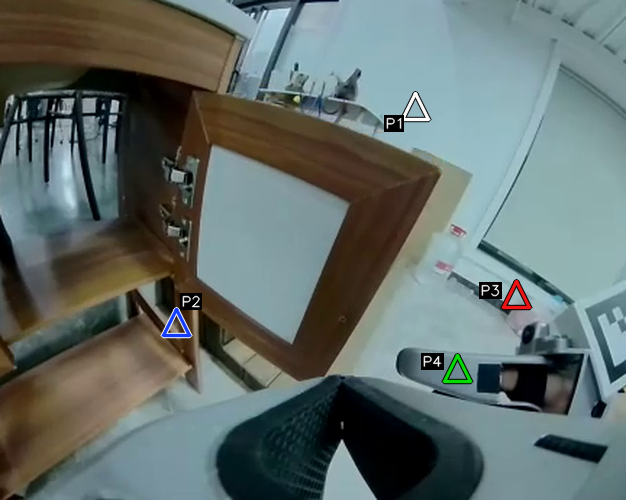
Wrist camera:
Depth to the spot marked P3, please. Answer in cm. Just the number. 157
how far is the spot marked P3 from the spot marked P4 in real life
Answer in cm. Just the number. 239
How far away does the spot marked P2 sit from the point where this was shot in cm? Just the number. 67
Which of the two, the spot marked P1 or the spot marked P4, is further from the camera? spot marked P1
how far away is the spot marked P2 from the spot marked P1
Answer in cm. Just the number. 240
